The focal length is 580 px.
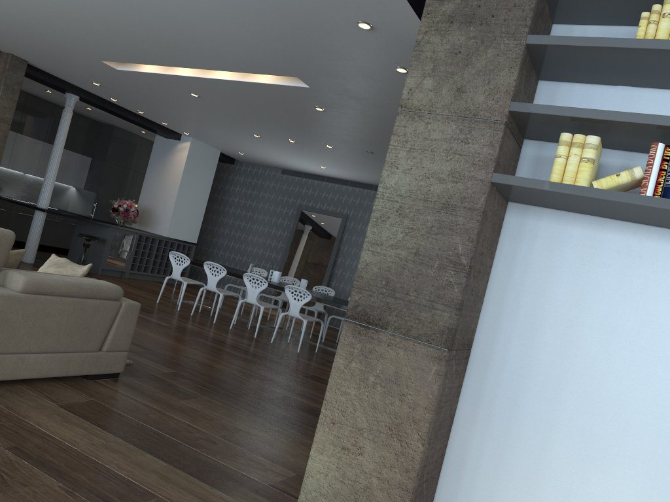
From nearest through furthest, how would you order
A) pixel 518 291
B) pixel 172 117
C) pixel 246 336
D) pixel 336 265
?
pixel 518 291, pixel 246 336, pixel 172 117, pixel 336 265

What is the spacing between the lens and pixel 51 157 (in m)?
9.63

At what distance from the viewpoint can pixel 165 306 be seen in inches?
340

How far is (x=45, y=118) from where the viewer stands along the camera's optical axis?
11726mm

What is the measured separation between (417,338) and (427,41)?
136 centimetres

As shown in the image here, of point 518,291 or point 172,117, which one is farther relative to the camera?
point 172,117

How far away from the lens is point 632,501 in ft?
7.96

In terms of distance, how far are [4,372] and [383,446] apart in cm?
243

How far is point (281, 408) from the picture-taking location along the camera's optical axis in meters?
4.70

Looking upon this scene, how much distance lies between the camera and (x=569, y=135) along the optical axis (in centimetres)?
240

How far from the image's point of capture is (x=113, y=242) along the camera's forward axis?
10.6 meters

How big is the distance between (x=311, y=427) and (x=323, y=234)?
308 inches

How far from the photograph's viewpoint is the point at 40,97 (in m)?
11.5

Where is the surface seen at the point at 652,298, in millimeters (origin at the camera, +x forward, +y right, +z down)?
(2495, 1366, 204)

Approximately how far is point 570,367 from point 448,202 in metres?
0.93

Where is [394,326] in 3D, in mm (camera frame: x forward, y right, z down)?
(2574, 266, 335)

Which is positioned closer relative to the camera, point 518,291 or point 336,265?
point 518,291

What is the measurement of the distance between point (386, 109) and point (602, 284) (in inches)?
161

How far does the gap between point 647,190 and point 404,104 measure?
3.58 feet

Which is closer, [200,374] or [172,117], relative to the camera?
[200,374]

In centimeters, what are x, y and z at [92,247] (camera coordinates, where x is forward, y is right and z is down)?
(1057, -442, -7)

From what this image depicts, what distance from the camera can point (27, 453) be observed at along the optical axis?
2.75 metres

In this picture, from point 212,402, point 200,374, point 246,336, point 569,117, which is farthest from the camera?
point 246,336
